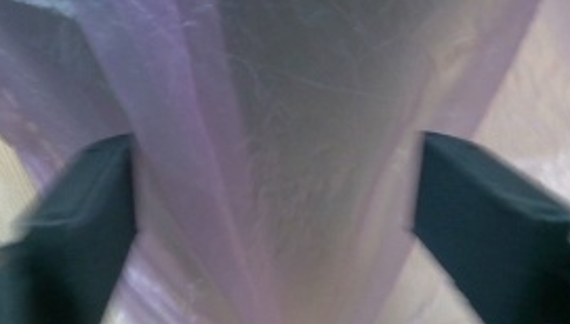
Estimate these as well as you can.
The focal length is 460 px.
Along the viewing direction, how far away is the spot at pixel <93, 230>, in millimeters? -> 70 millimeters
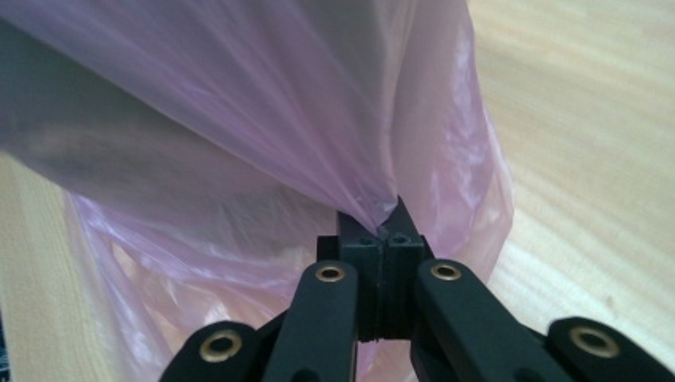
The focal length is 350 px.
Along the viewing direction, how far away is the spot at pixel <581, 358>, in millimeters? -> 50 millimeters
